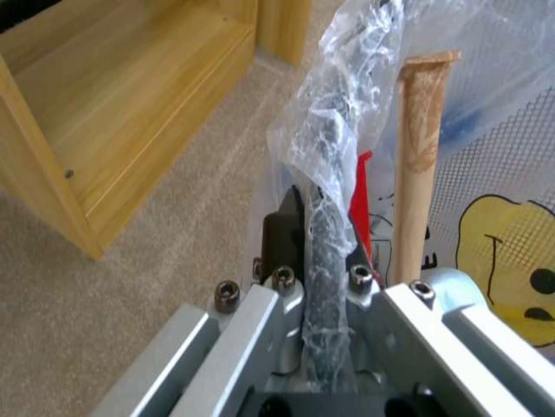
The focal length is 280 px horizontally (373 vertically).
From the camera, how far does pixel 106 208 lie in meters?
0.468

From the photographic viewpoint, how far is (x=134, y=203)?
53.4 centimetres

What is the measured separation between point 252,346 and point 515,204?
22.2 cm

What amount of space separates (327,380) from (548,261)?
0.201 metres

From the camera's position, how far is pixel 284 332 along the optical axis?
97mm

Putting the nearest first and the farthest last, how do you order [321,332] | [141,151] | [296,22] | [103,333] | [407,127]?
[321,332]
[407,127]
[103,333]
[141,151]
[296,22]

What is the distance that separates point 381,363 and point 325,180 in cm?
5.2

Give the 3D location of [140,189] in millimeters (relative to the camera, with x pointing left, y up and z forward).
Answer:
(259, 31, 533)

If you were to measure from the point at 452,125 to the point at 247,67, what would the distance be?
27.01 inches

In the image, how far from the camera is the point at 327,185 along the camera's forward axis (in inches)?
4.20

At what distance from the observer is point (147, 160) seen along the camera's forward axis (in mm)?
523

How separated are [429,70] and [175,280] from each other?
0.469 meters

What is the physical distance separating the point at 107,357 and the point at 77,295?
100 mm

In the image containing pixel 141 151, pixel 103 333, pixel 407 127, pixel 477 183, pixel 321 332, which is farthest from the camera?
pixel 141 151

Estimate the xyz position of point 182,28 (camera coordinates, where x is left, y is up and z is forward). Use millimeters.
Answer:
(229, 334, 681)

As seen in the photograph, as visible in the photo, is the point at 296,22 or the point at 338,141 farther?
the point at 296,22

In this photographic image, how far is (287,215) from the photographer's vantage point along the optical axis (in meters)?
0.120

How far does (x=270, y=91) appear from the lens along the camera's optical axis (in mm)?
784

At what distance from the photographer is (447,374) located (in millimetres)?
66

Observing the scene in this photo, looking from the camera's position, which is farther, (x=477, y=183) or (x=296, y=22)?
(x=296, y=22)

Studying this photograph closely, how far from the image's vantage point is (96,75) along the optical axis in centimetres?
56.0

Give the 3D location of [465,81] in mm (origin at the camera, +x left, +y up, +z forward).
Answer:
(-113, 58, 166)

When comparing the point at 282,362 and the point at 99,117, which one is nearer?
the point at 282,362
